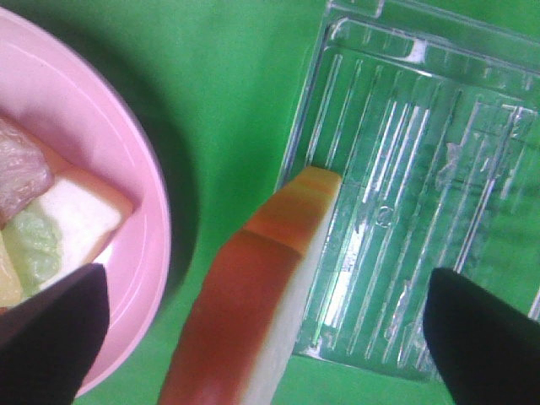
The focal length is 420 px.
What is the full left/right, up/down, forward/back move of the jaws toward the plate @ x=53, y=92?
left by 101 millimetres, up by 42 millimetres, forward by 107 millimetres
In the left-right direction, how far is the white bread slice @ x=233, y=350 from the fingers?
left by 9 millimetres
